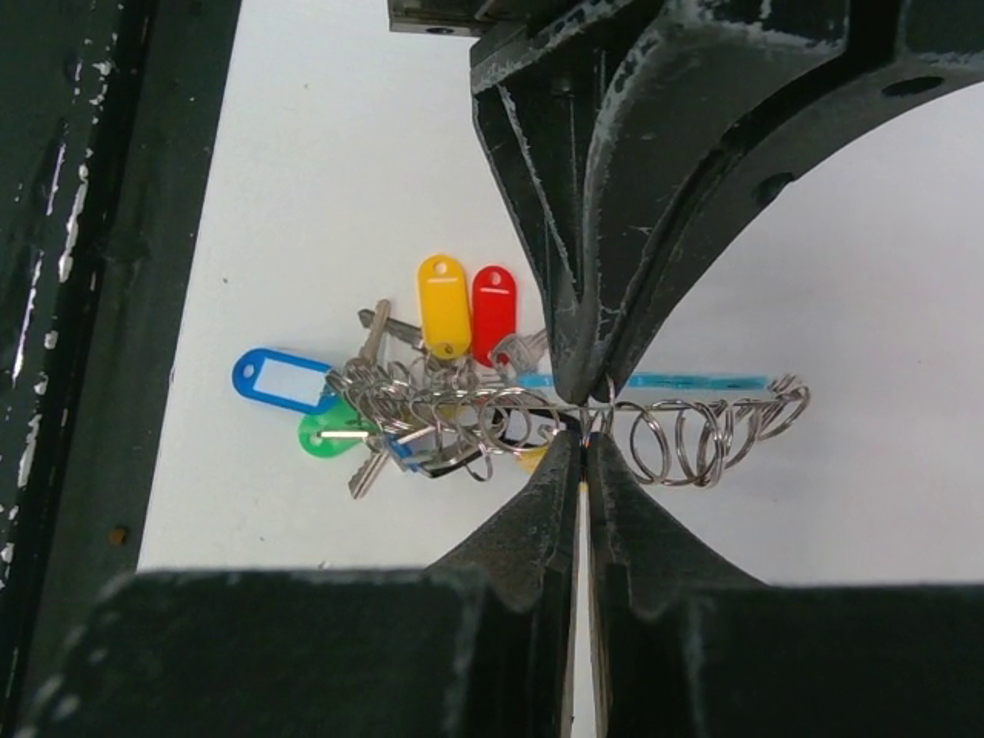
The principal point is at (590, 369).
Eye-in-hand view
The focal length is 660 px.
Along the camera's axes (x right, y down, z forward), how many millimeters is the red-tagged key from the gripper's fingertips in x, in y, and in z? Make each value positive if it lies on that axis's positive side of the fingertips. (-46, -58, 171)
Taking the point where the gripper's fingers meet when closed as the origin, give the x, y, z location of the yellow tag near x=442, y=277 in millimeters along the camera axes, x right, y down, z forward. (-68, -61, 163)
